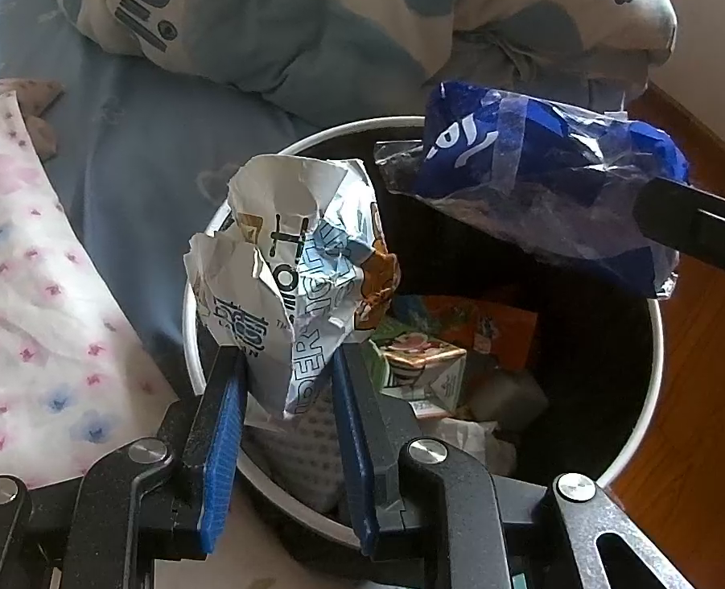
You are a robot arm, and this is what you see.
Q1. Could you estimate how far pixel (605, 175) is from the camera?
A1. 5.3 inches

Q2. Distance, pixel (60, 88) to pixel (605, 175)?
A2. 19.0 inches

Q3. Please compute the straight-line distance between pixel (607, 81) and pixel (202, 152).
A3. 18.0 inches

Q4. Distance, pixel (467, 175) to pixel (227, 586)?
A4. 6.1 inches

